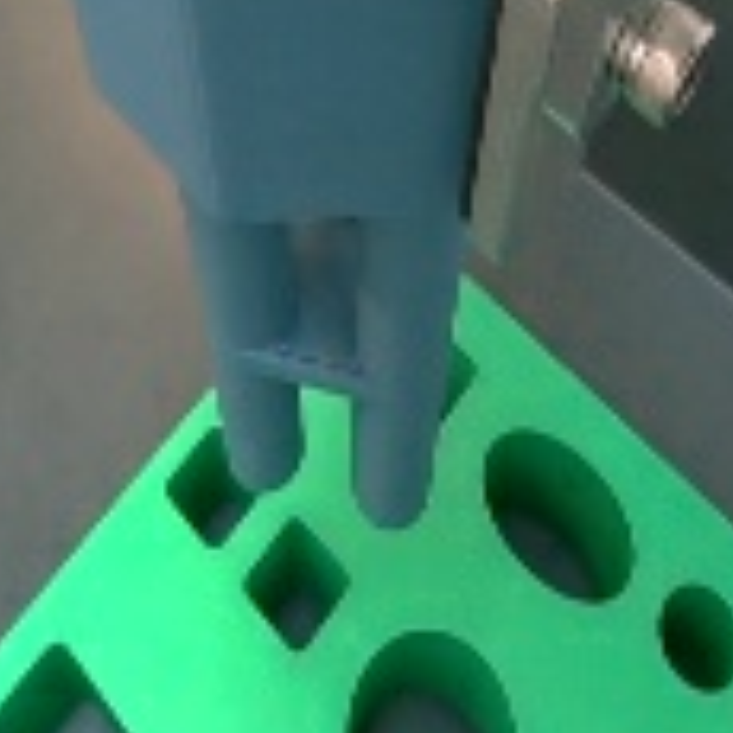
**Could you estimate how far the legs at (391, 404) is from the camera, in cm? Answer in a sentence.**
Seen from the camera, the legs at (391, 404) lies at a depth of 19.3 centimetres.

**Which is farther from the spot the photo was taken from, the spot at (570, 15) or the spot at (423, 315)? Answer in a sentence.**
Out of the spot at (570, 15) and the spot at (423, 315), the one further from the camera is the spot at (423, 315).

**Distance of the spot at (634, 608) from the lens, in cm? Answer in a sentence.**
The spot at (634, 608) has a depth from the camera of 33.4 centimetres.

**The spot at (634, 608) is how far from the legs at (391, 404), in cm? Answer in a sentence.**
The actual distance between the legs at (391, 404) and the spot at (634, 608) is close to 17.0 centimetres.

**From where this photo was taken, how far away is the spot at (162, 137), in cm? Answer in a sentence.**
In this image, the depth of the spot at (162, 137) is roughly 14.6 centimetres.

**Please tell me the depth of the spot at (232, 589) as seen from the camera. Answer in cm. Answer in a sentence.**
From where the picture was taken, the spot at (232, 589) is about 33.0 centimetres away.

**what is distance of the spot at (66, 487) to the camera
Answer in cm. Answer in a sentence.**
The distance between the lens and the spot at (66, 487) is 39.5 centimetres.

